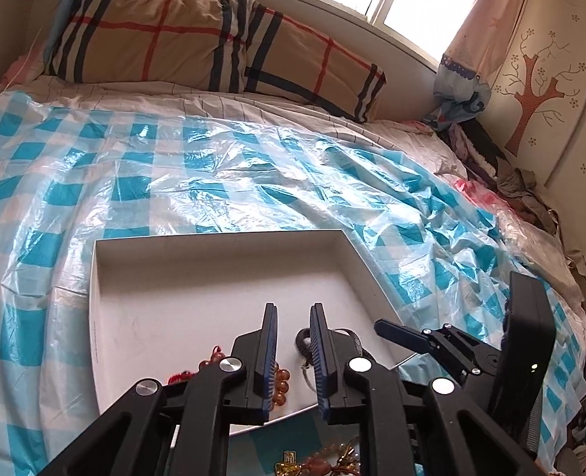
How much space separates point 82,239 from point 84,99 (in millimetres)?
521

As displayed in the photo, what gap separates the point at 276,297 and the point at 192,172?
0.847 ft

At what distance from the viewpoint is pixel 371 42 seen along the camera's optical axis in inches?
35.76

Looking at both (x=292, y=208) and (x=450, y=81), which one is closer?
(x=292, y=208)

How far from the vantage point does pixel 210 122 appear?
0.58m

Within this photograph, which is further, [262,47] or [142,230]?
[262,47]

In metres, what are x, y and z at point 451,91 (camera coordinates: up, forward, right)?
(0.722, 1.045, 0.782)

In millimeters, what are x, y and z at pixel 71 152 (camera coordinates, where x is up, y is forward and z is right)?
(151, 343, -381)

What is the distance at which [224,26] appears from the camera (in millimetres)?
622

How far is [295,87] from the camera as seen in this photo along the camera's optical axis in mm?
820

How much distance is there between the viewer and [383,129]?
101.5 centimetres

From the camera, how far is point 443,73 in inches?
39.28

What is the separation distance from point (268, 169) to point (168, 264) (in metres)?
0.29

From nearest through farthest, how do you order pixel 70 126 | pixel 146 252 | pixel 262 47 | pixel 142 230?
pixel 146 252, pixel 142 230, pixel 70 126, pixel 262 47

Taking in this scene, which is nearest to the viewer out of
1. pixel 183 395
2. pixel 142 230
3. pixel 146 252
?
pixel 183 395

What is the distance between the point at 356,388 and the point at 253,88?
895mm

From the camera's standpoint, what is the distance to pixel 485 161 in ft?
3.44

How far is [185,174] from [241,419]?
1.319 feet

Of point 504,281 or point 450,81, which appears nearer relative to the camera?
point 504,281

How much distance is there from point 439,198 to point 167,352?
696 mm

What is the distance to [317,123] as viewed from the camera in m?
0.74

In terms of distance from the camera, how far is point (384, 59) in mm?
966

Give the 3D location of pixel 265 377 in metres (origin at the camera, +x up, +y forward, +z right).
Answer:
(-0.040, 0.071, -0.008)
